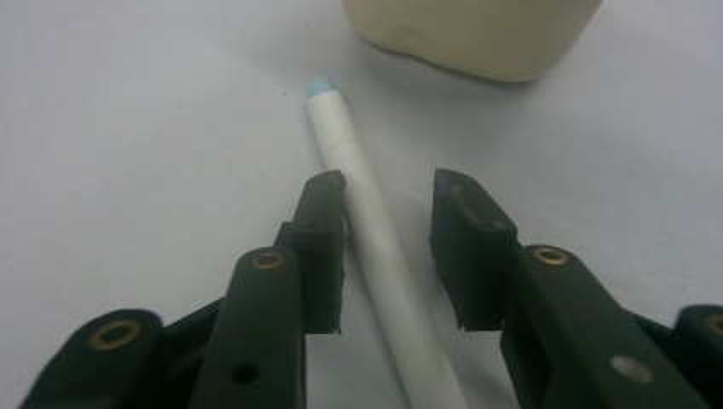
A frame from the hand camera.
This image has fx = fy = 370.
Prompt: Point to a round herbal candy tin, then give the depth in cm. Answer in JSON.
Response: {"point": null, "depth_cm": null}

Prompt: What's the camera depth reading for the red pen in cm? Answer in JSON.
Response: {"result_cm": null}

